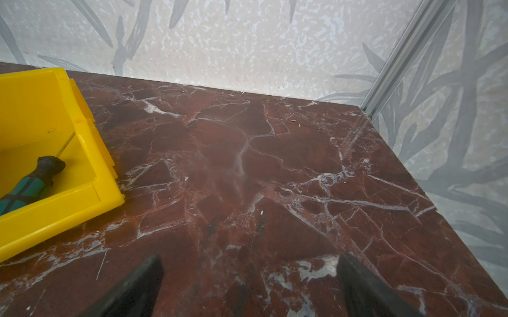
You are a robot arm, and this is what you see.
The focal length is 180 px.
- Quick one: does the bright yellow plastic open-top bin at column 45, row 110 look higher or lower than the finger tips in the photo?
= Higher.
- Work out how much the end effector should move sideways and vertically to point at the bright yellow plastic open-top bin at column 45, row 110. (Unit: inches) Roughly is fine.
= 10 to the left, then 2 up
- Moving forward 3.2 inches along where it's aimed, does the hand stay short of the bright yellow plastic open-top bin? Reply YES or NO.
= YES.
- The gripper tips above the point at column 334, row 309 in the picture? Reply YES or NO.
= YES.
